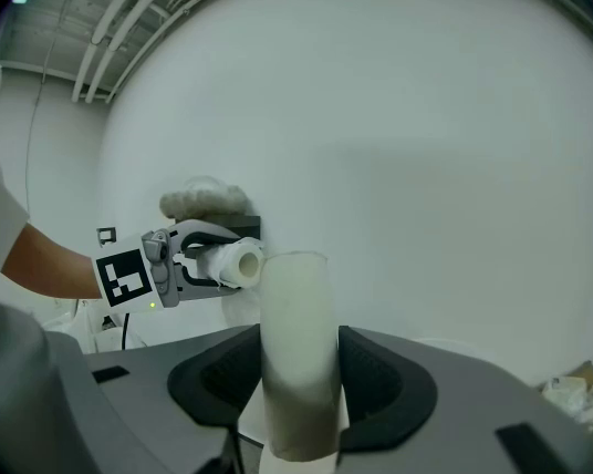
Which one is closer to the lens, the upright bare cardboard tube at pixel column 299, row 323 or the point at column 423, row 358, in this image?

The point at column 423, row 358.

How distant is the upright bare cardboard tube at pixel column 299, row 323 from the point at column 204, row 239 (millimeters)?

Around 226 millimeters.

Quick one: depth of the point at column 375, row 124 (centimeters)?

Close to 23.0 centimeters.

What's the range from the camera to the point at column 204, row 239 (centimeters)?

Somewhere near 24.8 centimeters.

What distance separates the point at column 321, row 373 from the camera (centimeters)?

7.6 centimeters from the camera.

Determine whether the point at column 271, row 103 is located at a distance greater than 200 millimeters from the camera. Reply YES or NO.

YES

